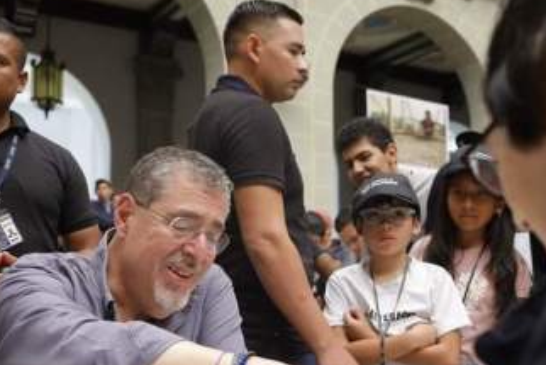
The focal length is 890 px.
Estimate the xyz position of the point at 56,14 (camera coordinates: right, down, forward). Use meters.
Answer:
(-3.10, -2.41, 13.48)

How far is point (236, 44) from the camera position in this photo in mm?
3181

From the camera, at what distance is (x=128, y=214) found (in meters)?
2.18

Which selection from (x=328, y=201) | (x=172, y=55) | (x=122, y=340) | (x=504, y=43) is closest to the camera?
(x=504, y=43)

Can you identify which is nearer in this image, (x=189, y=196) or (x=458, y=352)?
(x=189, y=196)

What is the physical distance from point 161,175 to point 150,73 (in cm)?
1170

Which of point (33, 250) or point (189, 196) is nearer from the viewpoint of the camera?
point (189, 196)

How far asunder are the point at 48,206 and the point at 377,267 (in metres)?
1.16

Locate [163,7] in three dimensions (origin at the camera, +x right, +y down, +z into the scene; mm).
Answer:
(-1575, -2539, 13478)

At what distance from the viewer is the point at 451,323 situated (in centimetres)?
299

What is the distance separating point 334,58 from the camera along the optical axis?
8956 millimetres

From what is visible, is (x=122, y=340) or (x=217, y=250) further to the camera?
(x=217, y=250)

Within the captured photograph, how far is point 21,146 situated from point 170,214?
1245 millimetres

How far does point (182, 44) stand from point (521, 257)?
11.4m

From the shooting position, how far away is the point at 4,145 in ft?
10.3

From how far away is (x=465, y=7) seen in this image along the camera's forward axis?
9.97m

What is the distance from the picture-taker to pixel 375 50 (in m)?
15.4

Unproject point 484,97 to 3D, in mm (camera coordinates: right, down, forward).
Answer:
(208, -84, 868)

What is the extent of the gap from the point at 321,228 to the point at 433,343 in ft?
14.1

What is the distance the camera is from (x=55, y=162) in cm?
319

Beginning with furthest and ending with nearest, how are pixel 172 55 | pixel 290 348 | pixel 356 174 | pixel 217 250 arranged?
pixel 172 55, pixel 356 174, pixel 290 348, pixel 217 250

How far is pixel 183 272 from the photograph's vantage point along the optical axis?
2.09 m

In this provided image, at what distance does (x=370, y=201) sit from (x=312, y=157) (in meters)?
5.28
